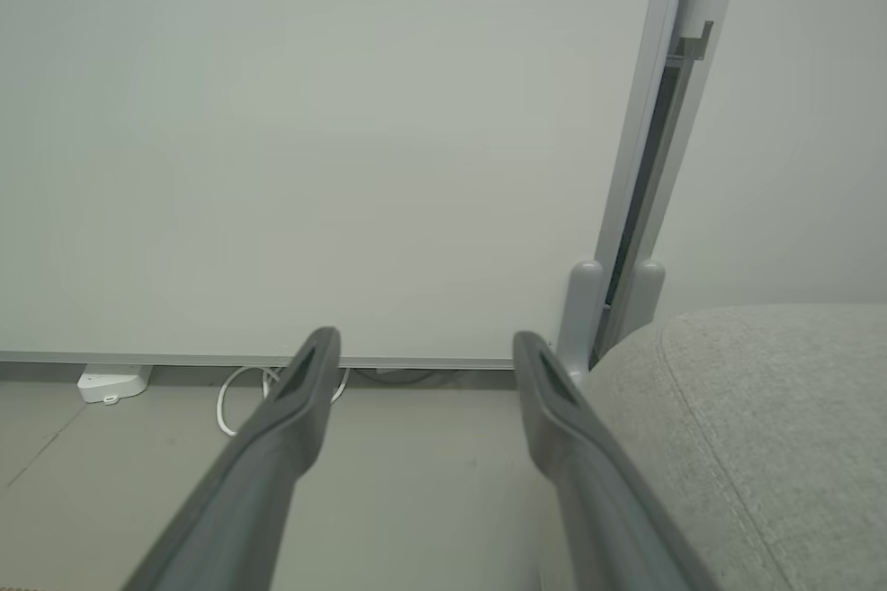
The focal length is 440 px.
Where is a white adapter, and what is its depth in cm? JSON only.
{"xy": [111, 382], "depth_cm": 67.2}
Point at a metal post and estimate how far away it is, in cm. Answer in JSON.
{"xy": [622, 271], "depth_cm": 56.3}
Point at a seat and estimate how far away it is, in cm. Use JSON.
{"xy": [847, 432], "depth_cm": 17.5}
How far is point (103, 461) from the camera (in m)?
0.584
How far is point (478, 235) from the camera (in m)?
0.535
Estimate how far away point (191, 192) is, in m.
0.513
